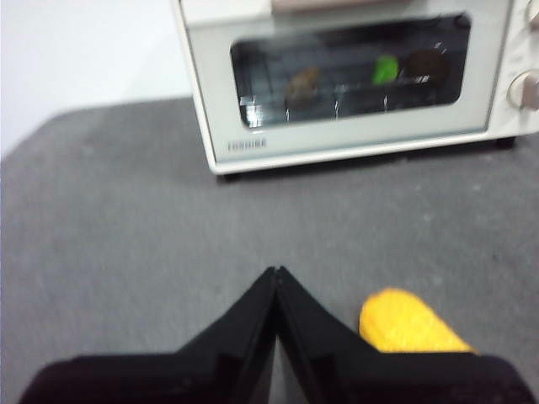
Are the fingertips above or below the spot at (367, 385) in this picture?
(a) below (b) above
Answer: (b)
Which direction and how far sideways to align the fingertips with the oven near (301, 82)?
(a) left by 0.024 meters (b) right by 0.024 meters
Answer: (b)
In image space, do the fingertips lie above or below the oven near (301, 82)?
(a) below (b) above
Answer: (a)
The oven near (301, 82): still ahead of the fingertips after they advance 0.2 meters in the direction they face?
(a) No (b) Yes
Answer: (b)
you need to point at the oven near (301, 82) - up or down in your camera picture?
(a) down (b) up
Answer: (b)
